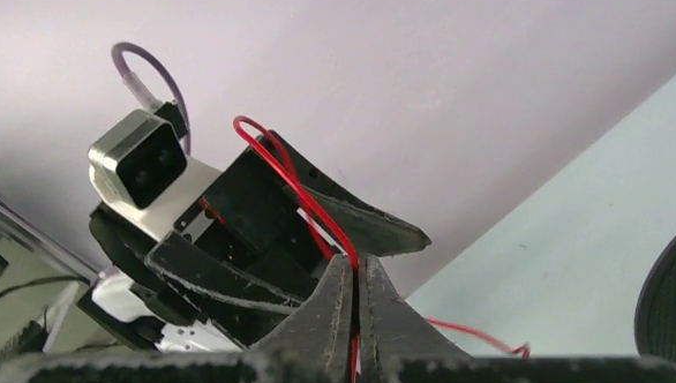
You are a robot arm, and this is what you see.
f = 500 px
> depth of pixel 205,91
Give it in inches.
29.7
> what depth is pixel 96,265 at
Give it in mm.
835
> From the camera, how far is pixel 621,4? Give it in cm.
74.4
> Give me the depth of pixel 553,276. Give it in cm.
61.7
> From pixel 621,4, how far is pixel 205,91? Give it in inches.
25.4
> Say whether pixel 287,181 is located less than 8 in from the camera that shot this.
Nope
